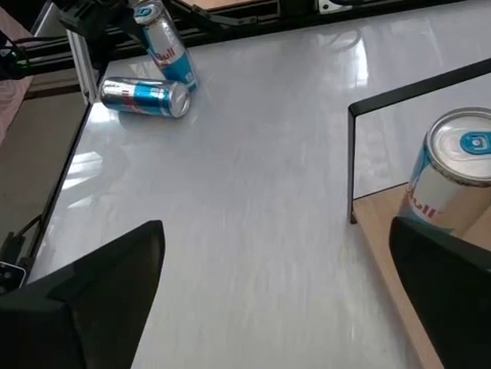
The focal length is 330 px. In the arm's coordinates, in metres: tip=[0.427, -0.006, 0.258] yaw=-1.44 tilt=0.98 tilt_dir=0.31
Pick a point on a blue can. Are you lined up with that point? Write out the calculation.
Blue can: pixel (160, 37)
Spot straight below the gripper: (323, 350)
Error right in the picture ≈ -0.159 m
Error up in the picture ≈ 0.359 m
Picture right, in the arm's axes = (cos(yaw), sin(yaw)) = (cos(-1.44), sin(-1.44)) = (0.130, -0.991)
Picture up, in the arm's axes = (-sin(yaw), cos(yaw)) = (0.991, 0.130)
Move = error right × picture right + error up × picture up = -0.159 × (0.130, -0.991) + 0.359 × (0.991, 0.130) = (0.335, 0.204) m
Goal = tip + move = (0.427, -0.006) + (0.335, 0.204) = (0.762, 0.198) m
Distance to move = √(0.335² + 0.204²) = 0.392 m
Lined up (within 0.02 m)? 0.392 ≥ 0.02, so no
